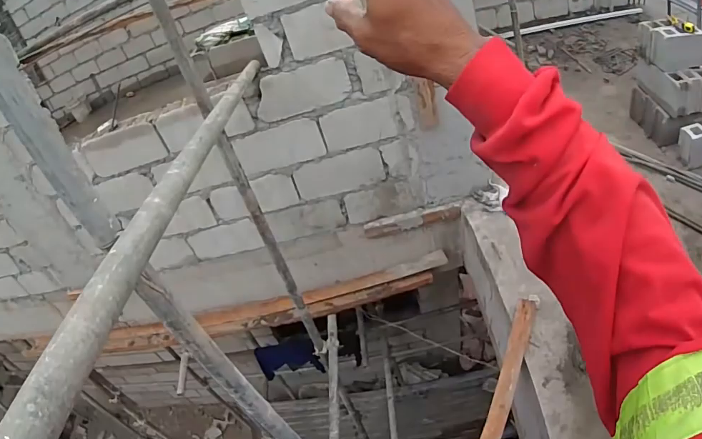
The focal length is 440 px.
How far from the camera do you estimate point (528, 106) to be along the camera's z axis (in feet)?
0.798

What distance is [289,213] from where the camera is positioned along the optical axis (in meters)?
2.156

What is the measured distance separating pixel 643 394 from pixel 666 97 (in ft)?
8.166

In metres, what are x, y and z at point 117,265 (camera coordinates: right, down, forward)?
(-0.251, 0.053, 0.427)

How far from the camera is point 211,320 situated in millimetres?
2480

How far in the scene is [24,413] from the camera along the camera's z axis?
0.238 metres

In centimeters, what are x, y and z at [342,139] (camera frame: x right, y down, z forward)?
(-3.2, -33.8, 185.6)

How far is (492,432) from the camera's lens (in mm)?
1343

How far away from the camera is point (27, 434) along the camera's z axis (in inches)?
8.96

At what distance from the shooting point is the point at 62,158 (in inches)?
18.43

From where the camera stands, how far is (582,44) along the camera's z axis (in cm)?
305.7

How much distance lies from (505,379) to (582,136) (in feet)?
4.645

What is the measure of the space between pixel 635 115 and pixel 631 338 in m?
2.790

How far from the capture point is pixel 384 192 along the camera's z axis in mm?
2096

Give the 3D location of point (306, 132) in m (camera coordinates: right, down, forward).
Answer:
(-0.182, -0.364, 1.818)

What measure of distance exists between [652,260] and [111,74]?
19.257ft
